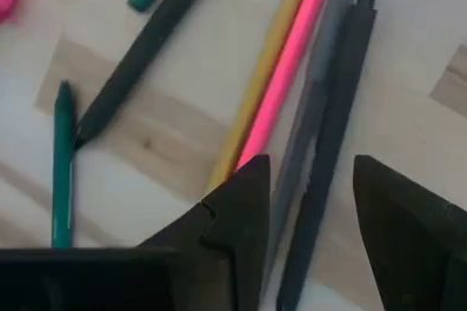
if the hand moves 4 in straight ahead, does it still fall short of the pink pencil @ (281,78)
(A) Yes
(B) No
B
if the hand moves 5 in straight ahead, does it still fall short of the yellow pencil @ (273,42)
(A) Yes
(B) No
B
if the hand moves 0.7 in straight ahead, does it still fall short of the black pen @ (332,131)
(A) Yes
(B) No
A
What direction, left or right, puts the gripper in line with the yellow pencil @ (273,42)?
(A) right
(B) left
B
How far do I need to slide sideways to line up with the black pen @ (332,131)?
11 mm to the right
